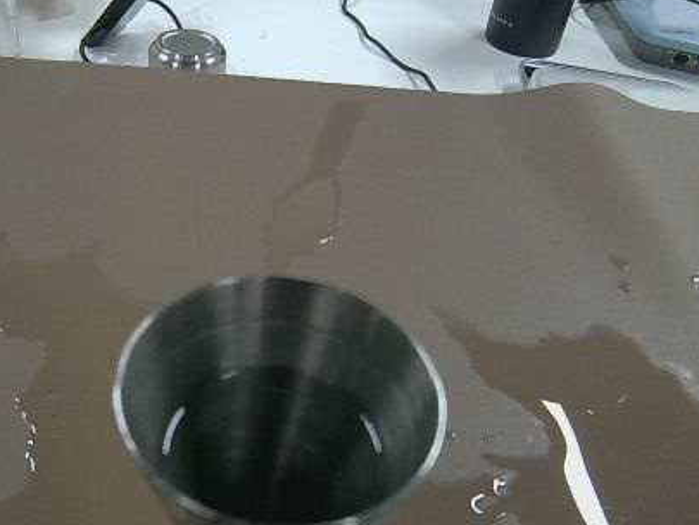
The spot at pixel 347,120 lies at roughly 418 mm from the camera.
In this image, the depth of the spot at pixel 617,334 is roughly 316 mm.
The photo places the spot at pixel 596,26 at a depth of 862 mm.
